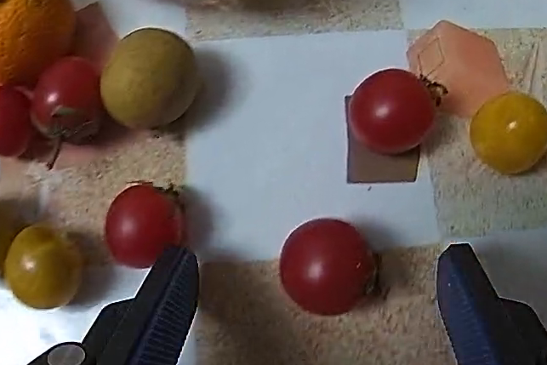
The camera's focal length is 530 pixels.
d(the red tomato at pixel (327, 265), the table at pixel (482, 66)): 0.079 metres.
